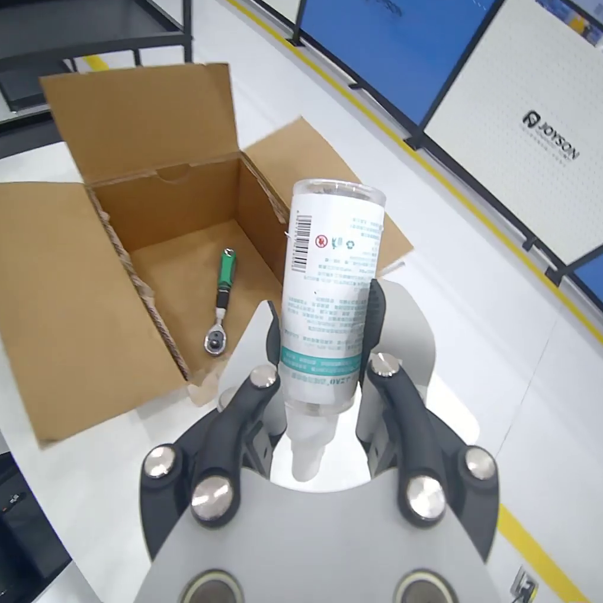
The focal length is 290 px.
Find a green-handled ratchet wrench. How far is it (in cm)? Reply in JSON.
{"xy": [215, 336], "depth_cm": 45.0}
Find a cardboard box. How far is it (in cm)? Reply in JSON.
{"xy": [102, 304], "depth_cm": 28.6}
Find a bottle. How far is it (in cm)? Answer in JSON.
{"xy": [334, 232], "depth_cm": 11.8}
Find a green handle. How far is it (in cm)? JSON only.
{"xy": [229, 256], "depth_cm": 51.0}
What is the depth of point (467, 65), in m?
1.835
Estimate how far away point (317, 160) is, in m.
0.449
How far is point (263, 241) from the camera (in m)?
0.532
